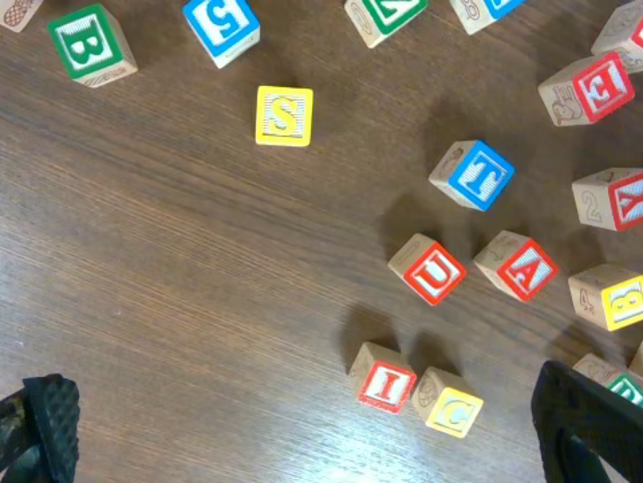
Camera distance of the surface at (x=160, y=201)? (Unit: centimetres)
26.5
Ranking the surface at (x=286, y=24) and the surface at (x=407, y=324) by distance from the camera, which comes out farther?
surface at (x=407, y=324)
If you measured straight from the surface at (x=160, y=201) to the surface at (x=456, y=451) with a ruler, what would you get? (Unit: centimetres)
27.9
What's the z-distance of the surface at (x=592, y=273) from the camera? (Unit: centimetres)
31.0
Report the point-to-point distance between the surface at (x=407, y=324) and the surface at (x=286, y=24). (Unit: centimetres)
20.8
